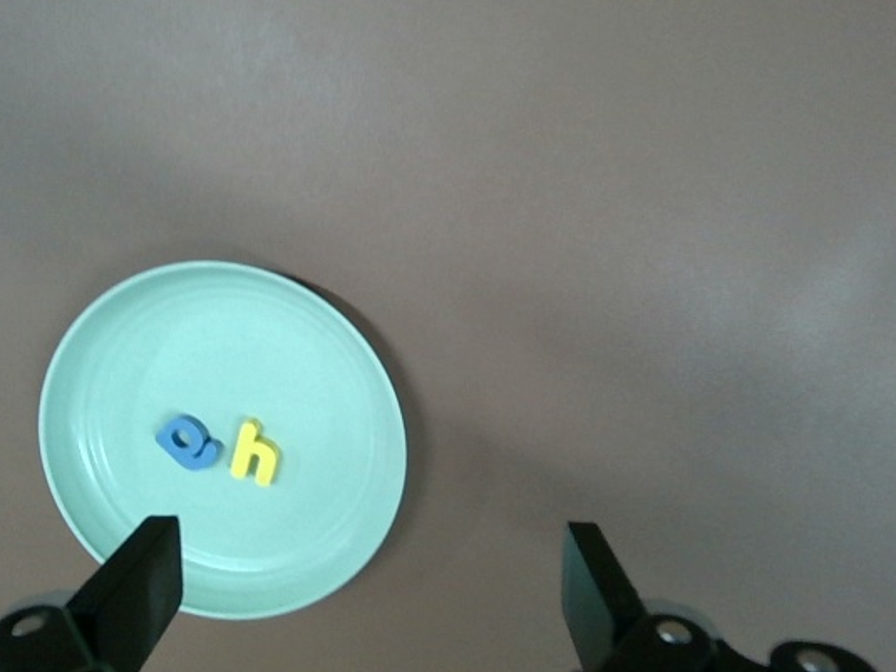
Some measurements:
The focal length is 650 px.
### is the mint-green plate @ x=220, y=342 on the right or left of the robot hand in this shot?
Left

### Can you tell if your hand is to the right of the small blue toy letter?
Yes

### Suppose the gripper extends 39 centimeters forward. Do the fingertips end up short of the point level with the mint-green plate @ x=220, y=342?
No

